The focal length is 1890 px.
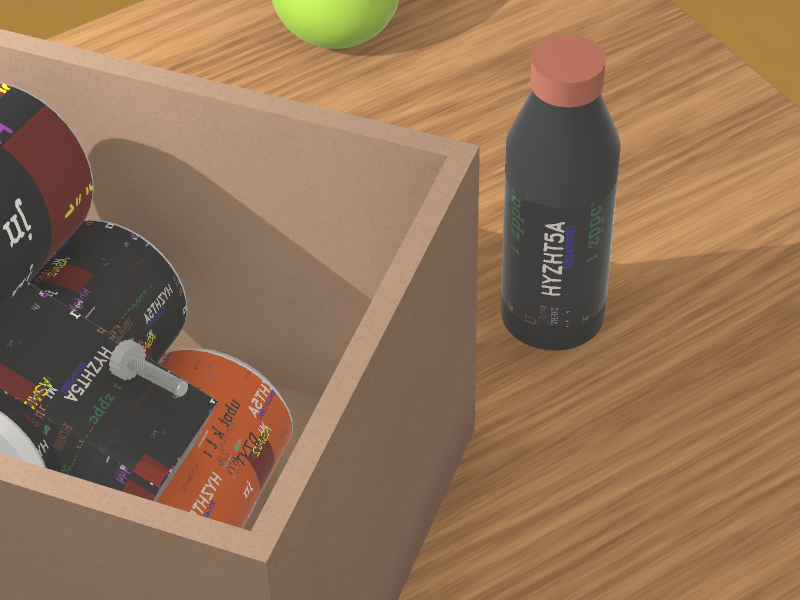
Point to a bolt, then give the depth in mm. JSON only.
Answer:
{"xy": [135, 364], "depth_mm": 697}

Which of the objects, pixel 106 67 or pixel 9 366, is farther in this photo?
pixel 106 67

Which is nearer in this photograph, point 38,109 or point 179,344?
point 38,109

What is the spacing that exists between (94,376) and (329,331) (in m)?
0.134

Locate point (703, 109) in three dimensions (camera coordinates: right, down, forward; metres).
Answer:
(0.156, -0.098, 0.972)

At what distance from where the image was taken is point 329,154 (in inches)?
28.62

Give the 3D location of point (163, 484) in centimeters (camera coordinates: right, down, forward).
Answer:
(-8.7, 6.8, 69.6)

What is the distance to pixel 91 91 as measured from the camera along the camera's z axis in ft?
2.465

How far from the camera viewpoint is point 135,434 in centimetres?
69.5

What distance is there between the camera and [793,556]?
78.4cm

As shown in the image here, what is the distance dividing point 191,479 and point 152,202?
123mm

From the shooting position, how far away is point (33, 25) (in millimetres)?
2167

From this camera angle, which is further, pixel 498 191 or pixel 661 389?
pixel 498 191

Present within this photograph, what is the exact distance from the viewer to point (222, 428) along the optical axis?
75.4 cm

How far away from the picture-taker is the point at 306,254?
2.541 ft

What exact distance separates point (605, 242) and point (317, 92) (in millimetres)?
225

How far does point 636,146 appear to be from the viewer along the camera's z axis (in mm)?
954

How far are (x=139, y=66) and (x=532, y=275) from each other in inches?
7.89
